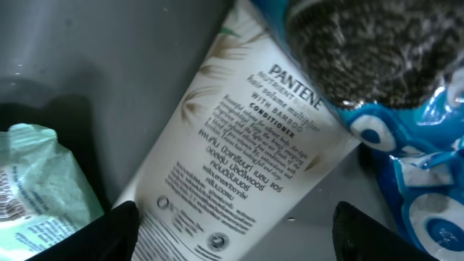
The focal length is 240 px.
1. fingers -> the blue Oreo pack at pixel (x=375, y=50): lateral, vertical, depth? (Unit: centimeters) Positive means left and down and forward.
(-3.7, -6.5, -0.8)
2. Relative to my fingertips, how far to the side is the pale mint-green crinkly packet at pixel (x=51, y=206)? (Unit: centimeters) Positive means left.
8.6
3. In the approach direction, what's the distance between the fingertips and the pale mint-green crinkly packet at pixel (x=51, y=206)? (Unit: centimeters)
1.3
